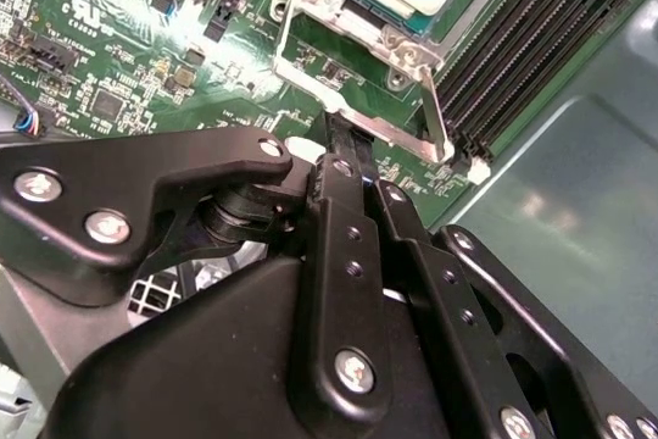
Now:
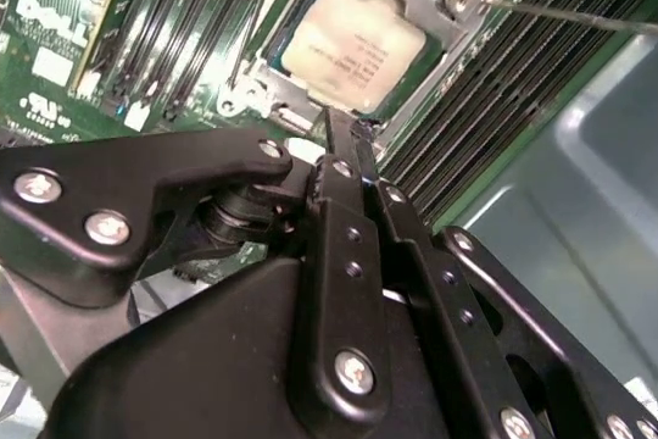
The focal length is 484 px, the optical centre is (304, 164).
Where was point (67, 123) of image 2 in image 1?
[111, 32]
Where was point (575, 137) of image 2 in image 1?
[651, 39]
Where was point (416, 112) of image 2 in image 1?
[478, 18]
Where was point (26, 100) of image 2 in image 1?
[68, 5]
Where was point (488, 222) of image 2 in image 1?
[551, 138]
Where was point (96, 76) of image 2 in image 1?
out of view
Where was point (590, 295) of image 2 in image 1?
out of view
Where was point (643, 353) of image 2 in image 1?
out of view
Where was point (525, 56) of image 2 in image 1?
out of view
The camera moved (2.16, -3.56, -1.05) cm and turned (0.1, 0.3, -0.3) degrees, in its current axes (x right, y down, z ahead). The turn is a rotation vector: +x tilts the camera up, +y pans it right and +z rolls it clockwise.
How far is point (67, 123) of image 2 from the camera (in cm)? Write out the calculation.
In image 1: (111, 32)
Lens distortion: small
With the camera's turn undone = (111, 32) rotated by (-0.1, -0.3, 0.3) degrees = (109, 32)
Disparity in y = 32 − 123 = -91 px
Pixels from centre = 32 − 164 = -132 px
Depth = (focal length × move down − pixels from centre × move ahead) ÷ disparity = (484 × (-3.56) − (-132) × (-1.05)) ÷ (-91) = (-1723.04 − 138.6) ÷ (-91) = -1861.64 ÷ (-91) = 20.5 cm
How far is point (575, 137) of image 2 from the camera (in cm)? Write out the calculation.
In image 1: (651, 39)
Lens distortion: small
With the camera's turn undone = (651, 39) rotated by (-0.1, -0.3, 0.3) degrees = (648, 42)
Disparity in y = 42 − 137 = -95 px
Pixels from centre = 42 − 164 = -122 px
Depth = (focal length × move down − pixels from centre × move ahead) ÷ disparity = (484 × (-3.56) − (-122) × (-1.05)) ÷ (-95) = (-1723.04 − 128.1) ÷ (-95) = -1851.14 ÷ (-95) = 19.5 cm
